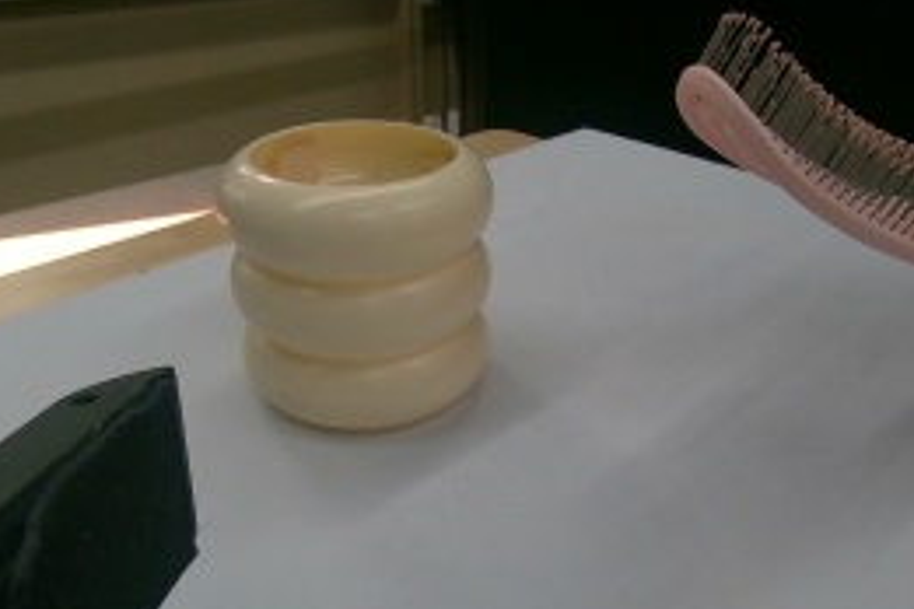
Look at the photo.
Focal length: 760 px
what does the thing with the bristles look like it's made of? it looks like it's made of plastic.
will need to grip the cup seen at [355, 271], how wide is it That'd be about 3.8 inches.
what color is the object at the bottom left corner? very dark, close to black
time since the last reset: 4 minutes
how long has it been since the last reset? 4 minutes
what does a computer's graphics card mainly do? it renders the images and video that get shown on the screen.
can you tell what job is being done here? it's not clear, but it may involve handling the cream ringed object on the white surface.
